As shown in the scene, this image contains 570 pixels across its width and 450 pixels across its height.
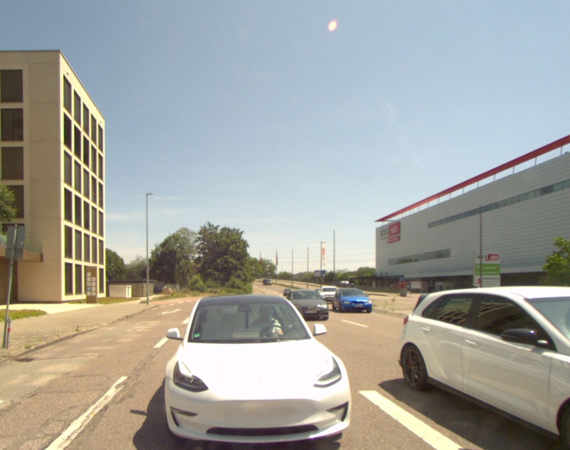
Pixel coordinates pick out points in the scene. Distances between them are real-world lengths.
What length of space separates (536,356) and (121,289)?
175 ft

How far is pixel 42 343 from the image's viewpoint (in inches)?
416

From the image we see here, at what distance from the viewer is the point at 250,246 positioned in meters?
77.5

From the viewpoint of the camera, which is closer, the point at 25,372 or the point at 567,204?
the point at 25,372

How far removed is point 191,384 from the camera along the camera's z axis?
3.36 m

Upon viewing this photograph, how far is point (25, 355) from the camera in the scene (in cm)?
870

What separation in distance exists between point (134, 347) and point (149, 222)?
2530 centimetres

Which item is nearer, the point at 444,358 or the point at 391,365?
the point at 444,358

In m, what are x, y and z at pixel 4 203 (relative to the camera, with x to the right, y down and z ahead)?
(-23.13, -2.09, 28.47)

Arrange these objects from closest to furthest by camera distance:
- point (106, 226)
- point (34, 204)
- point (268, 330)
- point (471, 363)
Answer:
point (471, 363), point (268, 330), point (34, 204), point (106, 226)

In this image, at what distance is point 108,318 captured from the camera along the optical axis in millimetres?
19776

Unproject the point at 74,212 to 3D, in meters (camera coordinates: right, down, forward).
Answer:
(-20.85, -1.44, 35.29)

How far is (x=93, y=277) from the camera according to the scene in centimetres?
3292

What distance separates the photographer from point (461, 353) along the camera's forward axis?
4.62m

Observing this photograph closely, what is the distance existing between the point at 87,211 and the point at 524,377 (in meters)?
43.5

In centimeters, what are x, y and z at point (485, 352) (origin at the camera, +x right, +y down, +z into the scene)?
(200, 135, 428)

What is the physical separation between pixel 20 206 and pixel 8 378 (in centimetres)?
3169

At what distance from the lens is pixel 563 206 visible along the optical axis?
88829 mm

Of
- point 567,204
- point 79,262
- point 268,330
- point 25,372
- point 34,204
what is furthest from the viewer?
point 567,204

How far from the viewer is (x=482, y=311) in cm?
469

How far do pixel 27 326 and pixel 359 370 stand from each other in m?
15.0

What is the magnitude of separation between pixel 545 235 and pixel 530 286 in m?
11.8

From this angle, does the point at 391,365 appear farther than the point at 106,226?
No
